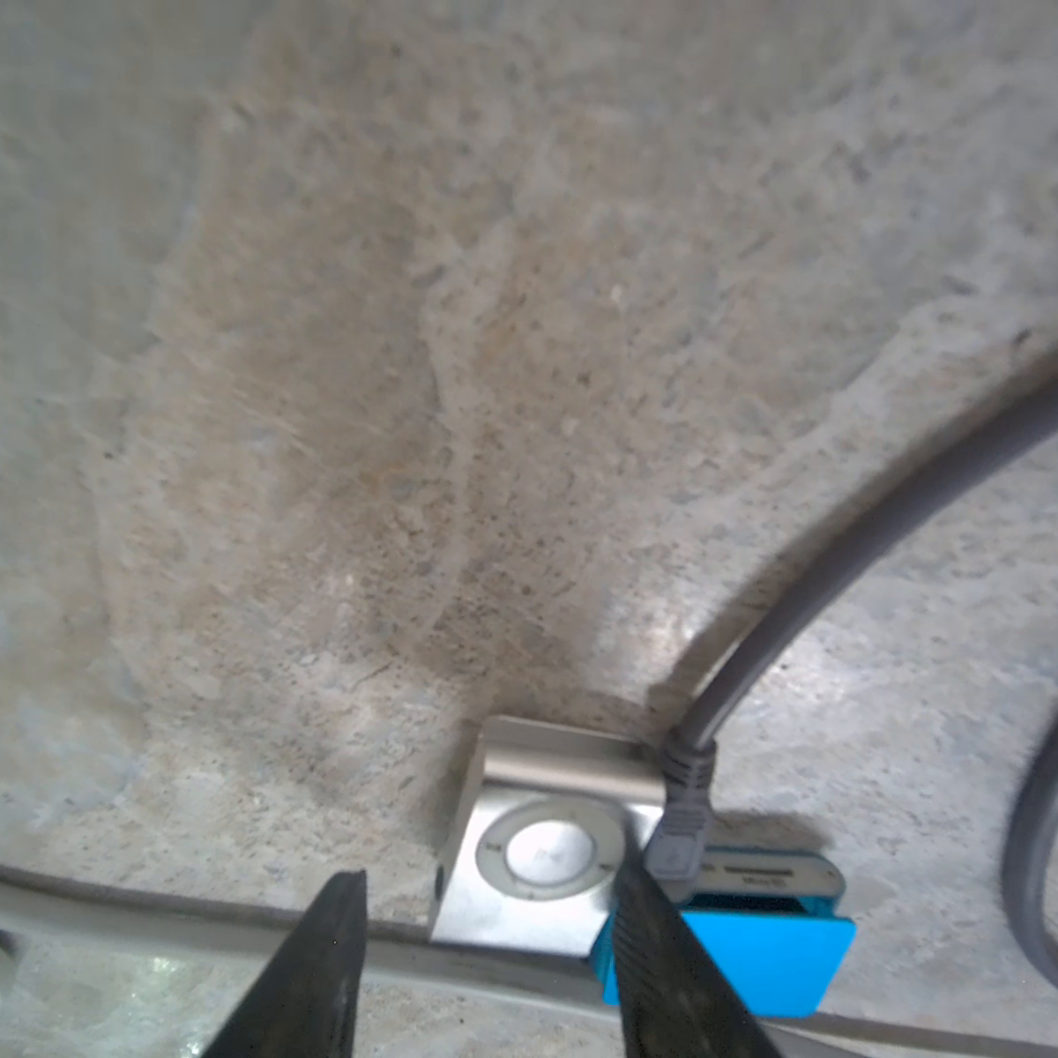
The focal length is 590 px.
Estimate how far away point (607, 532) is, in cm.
7.7
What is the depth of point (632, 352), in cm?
6.6
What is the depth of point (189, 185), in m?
0.061
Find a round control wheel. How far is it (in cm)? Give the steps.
Position in the image: (554, 846)
Endpoints: (478, 866), (622, 833)
Size in pixels = √((622 − 478)² + (866 − 833)²) = 148 px
Physical size ≈ 2.4 cm
Depth = focal length × physical size / size in pixels = 590 × 2.4 / 148 = 9.6 cm
